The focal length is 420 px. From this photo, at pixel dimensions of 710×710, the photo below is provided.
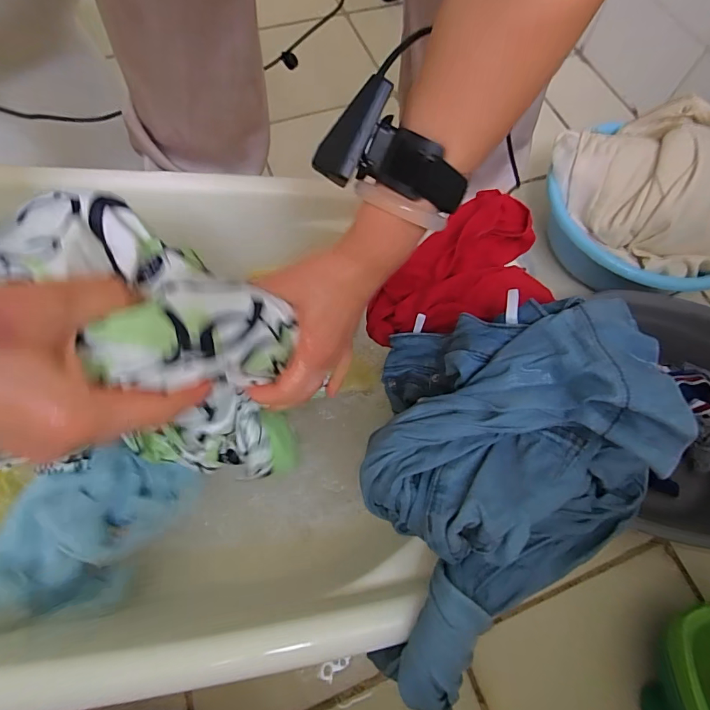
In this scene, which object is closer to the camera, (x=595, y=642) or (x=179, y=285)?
(x=179, y=285)

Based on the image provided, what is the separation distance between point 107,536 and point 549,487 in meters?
0.396

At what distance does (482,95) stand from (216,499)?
45.0 centimetres

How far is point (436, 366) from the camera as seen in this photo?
384mm

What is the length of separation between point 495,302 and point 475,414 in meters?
0.139

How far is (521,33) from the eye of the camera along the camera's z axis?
22.5 centimetres

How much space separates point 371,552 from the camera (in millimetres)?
454

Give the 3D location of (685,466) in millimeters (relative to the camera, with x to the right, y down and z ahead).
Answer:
(447, 150, 555)

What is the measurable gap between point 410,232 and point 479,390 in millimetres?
120

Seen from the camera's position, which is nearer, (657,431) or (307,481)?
(657,431)

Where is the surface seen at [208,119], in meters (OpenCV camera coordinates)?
(-0.194, -0.314, 0.561)

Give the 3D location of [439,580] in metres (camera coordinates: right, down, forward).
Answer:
(0.057, 0.151, 0.280)

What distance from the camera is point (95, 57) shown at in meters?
0.692

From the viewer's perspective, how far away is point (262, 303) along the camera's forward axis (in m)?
0.274

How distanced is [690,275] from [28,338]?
724 millimetres

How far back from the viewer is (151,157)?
0.633 meters

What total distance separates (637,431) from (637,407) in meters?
0.026

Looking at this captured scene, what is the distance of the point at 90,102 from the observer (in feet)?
2.306

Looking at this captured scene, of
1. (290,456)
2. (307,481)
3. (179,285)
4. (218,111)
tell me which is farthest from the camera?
(218,111)

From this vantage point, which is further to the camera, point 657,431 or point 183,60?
point 183,60

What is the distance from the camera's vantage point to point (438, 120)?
0.262 meters

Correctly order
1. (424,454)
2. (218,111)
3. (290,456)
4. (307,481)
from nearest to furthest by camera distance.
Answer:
(424,454) → (290,456) → (307,481) → (218,111)

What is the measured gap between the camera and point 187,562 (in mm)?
434
